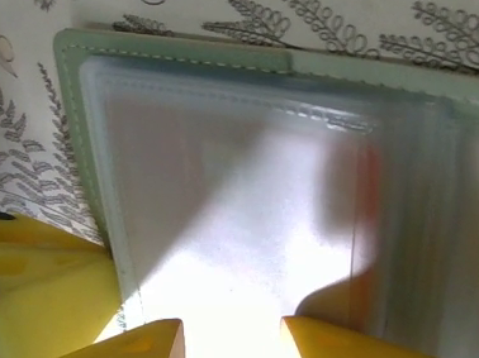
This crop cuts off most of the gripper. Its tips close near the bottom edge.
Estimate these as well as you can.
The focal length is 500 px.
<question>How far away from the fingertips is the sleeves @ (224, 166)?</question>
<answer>3 centimeters</answer>
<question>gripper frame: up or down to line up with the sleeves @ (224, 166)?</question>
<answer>up</answer>
